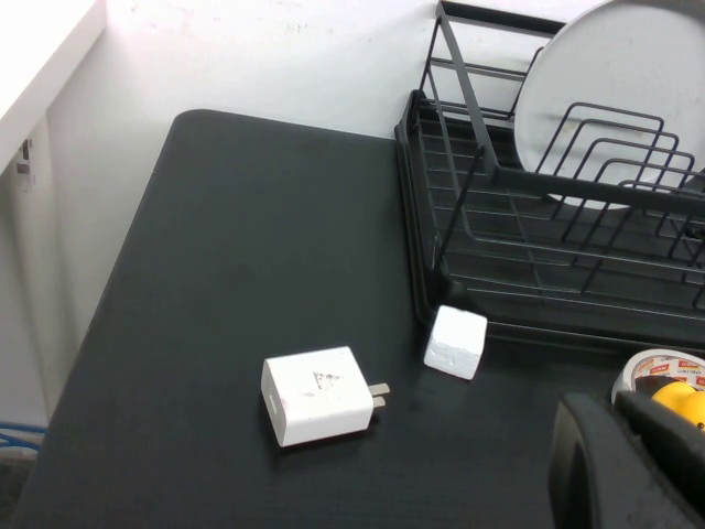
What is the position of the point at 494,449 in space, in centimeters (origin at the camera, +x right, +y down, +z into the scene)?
(8.7, 10.5, 40.1)

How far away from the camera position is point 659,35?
554 mm

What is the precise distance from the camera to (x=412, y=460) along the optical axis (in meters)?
0.385

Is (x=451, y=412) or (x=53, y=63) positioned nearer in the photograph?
(x=451, y=412)

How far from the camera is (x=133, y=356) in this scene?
411 millimetres

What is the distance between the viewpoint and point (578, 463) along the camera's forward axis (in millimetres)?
96

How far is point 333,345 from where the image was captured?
0.449 m

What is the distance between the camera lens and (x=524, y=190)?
15.65 inches

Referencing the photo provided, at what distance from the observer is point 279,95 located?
0.709 metres

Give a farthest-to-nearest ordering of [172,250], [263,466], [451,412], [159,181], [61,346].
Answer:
[61,346] > [159,181] > [172,250] > [451,412] > [263,466]

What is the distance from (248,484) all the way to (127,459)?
0.066 m

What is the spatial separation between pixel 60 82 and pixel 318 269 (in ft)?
0.976

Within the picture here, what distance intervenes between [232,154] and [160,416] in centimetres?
30.9

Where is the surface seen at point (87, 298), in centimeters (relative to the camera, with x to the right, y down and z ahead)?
(-35.1, 3.2, 89.9)

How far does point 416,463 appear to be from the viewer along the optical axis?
38.4 cm

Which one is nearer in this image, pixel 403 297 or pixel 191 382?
pixel 191 382

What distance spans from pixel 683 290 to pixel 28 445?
89.9cm

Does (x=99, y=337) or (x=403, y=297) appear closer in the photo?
(x=99, y=337)

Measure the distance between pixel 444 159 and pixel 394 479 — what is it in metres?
0.347

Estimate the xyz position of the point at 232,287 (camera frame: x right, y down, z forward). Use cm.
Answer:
(-8.3, 0.9, 47.7)

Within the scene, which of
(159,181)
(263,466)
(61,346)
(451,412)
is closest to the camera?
(263,466)

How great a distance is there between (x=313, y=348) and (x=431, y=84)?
13.26 inches

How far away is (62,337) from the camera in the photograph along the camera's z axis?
84.7cm
